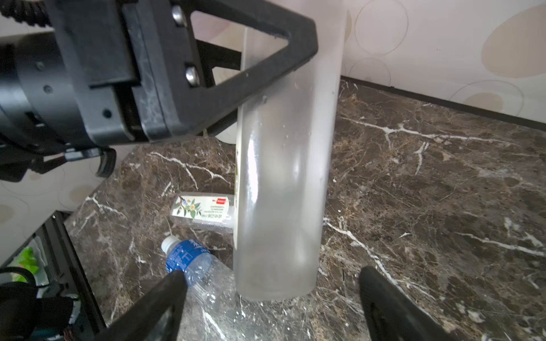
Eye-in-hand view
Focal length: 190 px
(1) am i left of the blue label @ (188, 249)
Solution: nope
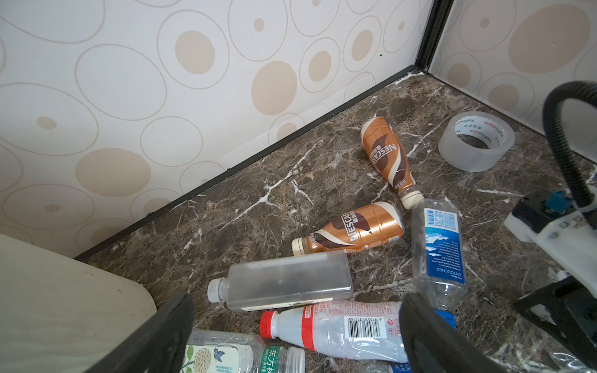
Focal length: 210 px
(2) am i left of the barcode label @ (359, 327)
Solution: yep
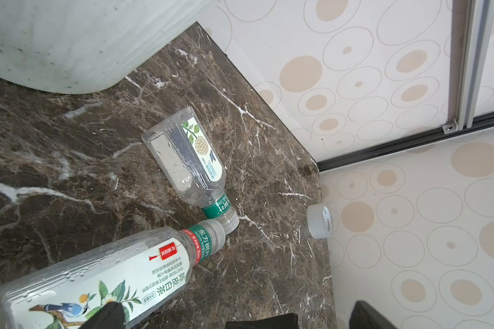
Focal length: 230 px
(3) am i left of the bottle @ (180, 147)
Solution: nope
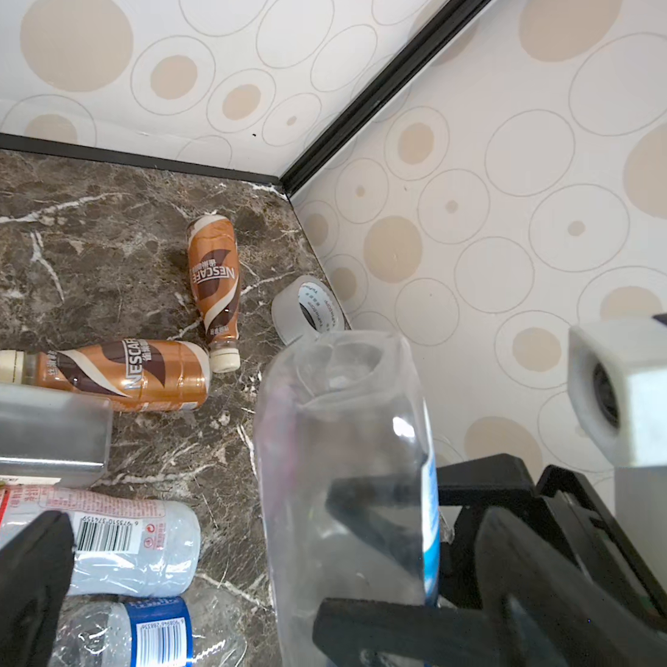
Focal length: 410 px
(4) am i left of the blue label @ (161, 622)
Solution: nope
